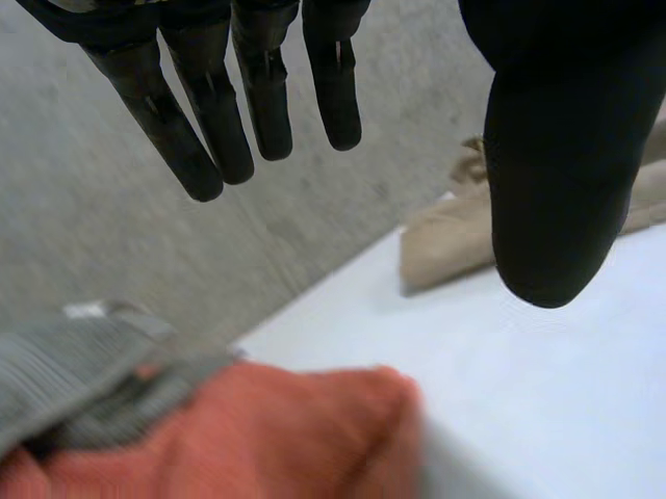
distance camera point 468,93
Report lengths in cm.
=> 76.2
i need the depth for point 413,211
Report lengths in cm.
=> 72.2
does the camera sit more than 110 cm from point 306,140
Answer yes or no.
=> no
